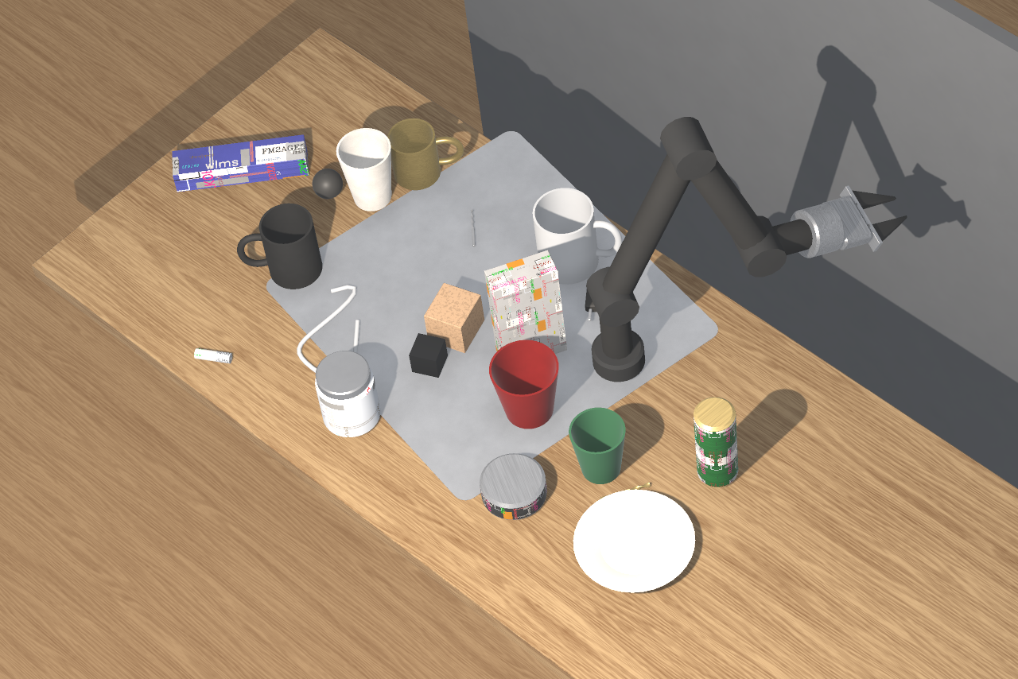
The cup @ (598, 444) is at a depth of 12.7 ft.
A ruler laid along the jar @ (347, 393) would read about 0.4 ft.
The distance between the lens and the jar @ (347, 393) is 12.7 ft.
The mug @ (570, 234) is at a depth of 13.0 ft.
